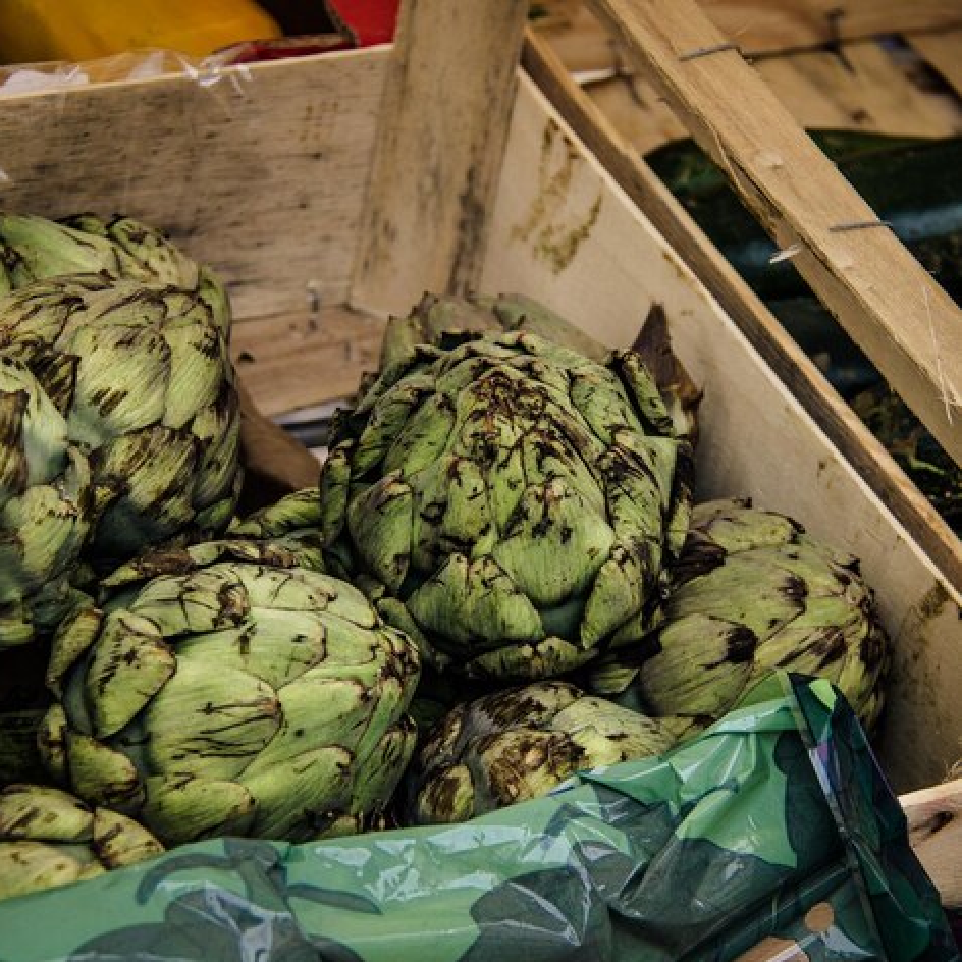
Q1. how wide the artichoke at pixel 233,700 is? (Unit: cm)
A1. Somewhere near 10 cm.

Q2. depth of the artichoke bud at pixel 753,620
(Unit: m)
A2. The camera is 0.70 m from the artichoke bud at pixel 753,620.

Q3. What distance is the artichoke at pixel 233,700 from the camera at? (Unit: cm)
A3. The artichoke at pixel 233,700 sits about 62 cm away.

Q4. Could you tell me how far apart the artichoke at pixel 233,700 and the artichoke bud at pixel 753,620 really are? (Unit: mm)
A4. About 175 mm, straight-line.

